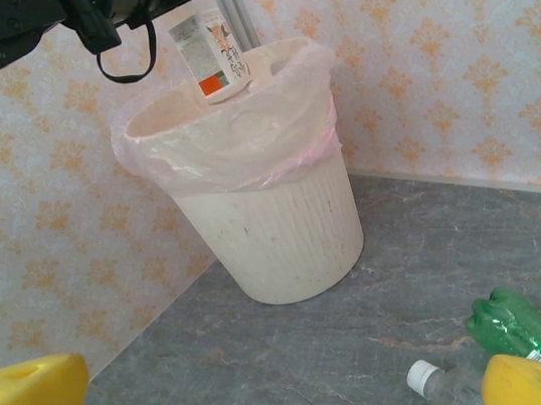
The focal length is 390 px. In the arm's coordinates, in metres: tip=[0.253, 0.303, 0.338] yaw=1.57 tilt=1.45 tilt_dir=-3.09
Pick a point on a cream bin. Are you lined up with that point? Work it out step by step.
Cream bin: pixel (273, 209)
Spot straight below the gripper: below the picture
Offset right in the picture ≈ -0.076 m
Offset up in the picture ≈ 0.339 m
Picture right, in the arm's axes = (cos(yaw), sin(yaw)) = (cos(1.57), sin(1.57)) = (0.001, 1.000)
Picture up, in the arm's axes = (-sin(yaw), cos(yaw)) = (-1.000, 0.001)
Move = offset right × picture right + offset up × picture up = -0.076 × (0.001, 1.000) + 0.339 × (-1.000, 0.001) = (-0.339, -0.076) m
New position = tip + move = (0.253, 0.303) + (-0.339, -0.076) = (-0.086, 0.227) m
Distance to move = √((-0.339)² + (-0.076)²) = 0.347 m
Lined up (within 0.02 m)? 0.347 ≥ 0.02, so no
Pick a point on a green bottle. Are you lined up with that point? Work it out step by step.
Green bottle: pixel (524, 332)
Spot straight below the gripper: below the picture
Offset right in the picture ≈ 0.123 m
Offset up in the picture ≈ 0.179 m
Picture right, in the arm's axes = (cos(yaw), sin(yaw)) = (cos(1.57), sin(1.57)) = (0.001, 1.000)
Picture up, in the arm's axes = (-sin(yaw), cos(yaw)) = (-1.000, 0.001)
Move = offset right × picture right + offset up × picture up = 0.123 × (0.001, 1.000) + 0.179 × (-1.000, 0.001) = (-0.179, 0.123) m
New position = tip + move = (0.253, 0.303) + (-0.179, 0.123) = (0.074, 0.426) m
Distance to move = √((-0.179)² + 0.123²) = 0.217 m
Lined up (within 0.02 m)? 0.217 ≥ 0.02, so no
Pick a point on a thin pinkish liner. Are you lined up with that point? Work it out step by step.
Thin pinkish liner: pixel (231, 138)
Spot straight below the gripper: below the picture
Offset right in the picture ≈ -0.076 m
Offset up in the picture ≈ 0.323 m
Picture right, in the arm's axes = (cos(yaw), sin(yaw)) = (cos(1.57), sin(1.57)) = (0.001, 1.000)
Picture up, in the arm's axes = (-sin(yaw), cos(yaw)) = (-1.000, 0.001)
Move = offset right × picture right + offset up × picture up = -0.076 × (0.001, 1.000) + 0.323 × (-1.000, 0.001) = (-0.323, -0.076) m
New position = tip + move = (0.253, 0.303) + (-0.323, -0.076) = (-0.070, 0.227) m
Distance to move = √((-0.323)² + (-0.076)²) = 0.332 m
Lined up (within 0.02 m)? 0.332 ≥ 0.02, so no
